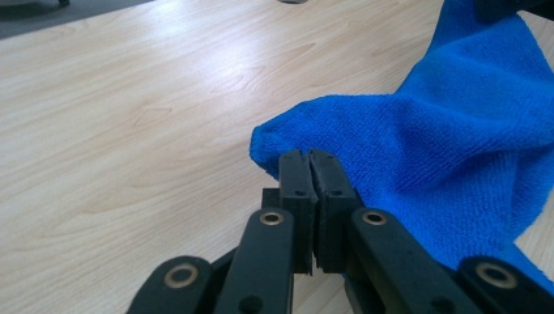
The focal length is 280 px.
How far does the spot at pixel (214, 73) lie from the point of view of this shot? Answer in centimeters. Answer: Its depth is about 26.4 centimeters.
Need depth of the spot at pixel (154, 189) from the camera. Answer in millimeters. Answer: It's about 185 millimeters away.
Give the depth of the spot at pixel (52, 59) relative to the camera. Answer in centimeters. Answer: Maybe 26.2 centimeters.
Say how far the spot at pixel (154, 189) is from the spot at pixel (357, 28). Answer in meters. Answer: 0.291 meters or so.
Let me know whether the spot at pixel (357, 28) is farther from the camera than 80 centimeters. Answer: No
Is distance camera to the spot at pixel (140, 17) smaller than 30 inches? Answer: Yes
